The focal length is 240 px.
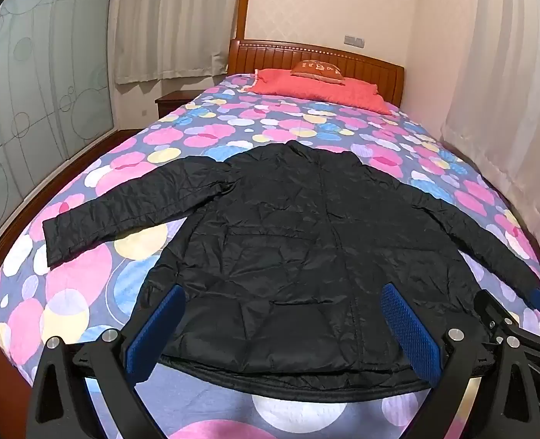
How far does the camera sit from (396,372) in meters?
0.201

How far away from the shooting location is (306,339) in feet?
0.728

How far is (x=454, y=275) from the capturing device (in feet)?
1.046

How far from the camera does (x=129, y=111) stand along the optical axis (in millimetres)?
2020

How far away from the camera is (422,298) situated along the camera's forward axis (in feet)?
0.950

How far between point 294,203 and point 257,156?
17.6 centimetres

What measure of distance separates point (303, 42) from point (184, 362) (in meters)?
2.074

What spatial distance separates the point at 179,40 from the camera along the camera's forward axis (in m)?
1.491

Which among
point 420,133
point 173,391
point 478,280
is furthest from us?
point 420,133

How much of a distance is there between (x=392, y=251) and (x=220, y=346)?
300 millimetres

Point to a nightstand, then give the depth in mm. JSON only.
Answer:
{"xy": [174, 101], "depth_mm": 1598}

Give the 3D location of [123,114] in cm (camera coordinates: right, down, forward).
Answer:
(-161.9, -113.0, 204.8)

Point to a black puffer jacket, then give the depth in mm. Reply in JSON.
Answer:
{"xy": [303, 239], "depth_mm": 355}

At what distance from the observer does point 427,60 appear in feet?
3.549

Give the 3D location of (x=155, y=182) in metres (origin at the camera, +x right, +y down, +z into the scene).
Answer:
(-0.236, -0.076, 0.445)

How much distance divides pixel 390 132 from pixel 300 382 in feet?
3.612

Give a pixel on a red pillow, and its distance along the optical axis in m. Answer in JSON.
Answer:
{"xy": [319, 89], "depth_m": 1.313}

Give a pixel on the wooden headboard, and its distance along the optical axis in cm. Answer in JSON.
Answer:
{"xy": [269, 53], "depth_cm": 155.9}

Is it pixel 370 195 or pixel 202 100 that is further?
pixel 202 100

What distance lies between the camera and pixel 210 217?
379mm

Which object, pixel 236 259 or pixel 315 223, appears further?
pixel 315 223
